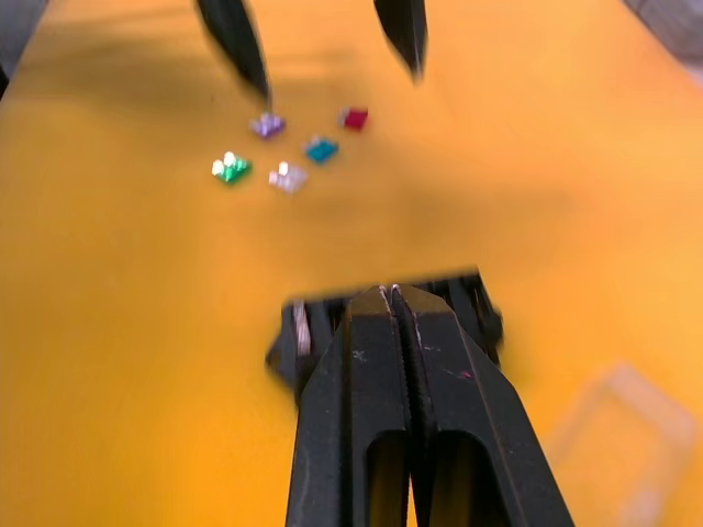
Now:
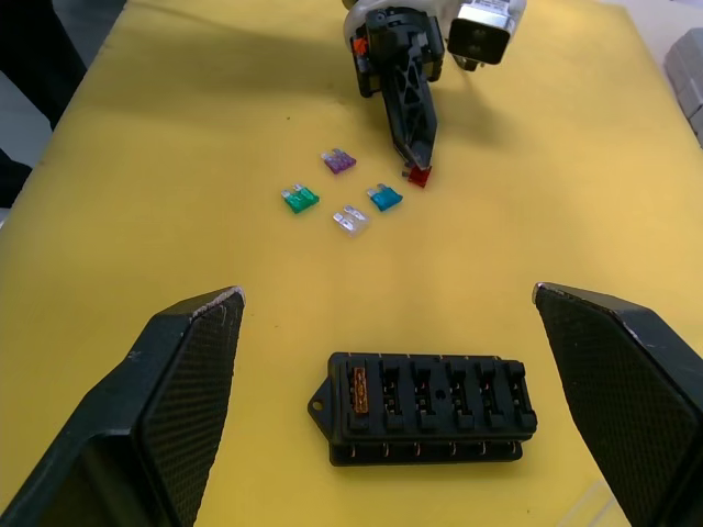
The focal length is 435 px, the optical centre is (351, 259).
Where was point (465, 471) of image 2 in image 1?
hidden
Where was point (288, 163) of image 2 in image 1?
[216, 139]
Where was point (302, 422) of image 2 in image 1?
[261, 380]
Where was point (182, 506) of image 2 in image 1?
on the gripper
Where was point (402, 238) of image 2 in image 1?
[343, 185]
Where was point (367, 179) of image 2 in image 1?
[299, 137]
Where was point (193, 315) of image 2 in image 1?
on the gripper
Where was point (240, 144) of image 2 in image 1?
[165, 132]
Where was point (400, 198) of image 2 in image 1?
[335, 147]
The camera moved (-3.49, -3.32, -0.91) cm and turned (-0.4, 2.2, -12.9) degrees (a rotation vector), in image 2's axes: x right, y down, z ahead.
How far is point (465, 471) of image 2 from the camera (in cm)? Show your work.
In image 1: hidden, so can't triangulate
Estimated depth ≈ 19.8 cm
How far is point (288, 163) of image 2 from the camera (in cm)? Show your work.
In image 1: (216, 139)
Lens distortion: small
Corrected for the turn = (216, 139) rotated by (0.4, -2.2, 12.9) degrees = (228, 105)
Disparity in x = 228 − 288 = -60 px
Pixels from centre = 228 − 351 = -123 px
Depth = (focal length × move right − pixels from centre × move ahead) / disparity = (435 × (-3.49) − (-123) × (-0.91)) / (-60) = (-1518.15 − 111.93) / (-60) = -1630.08 / (-60) = 27.2 cm
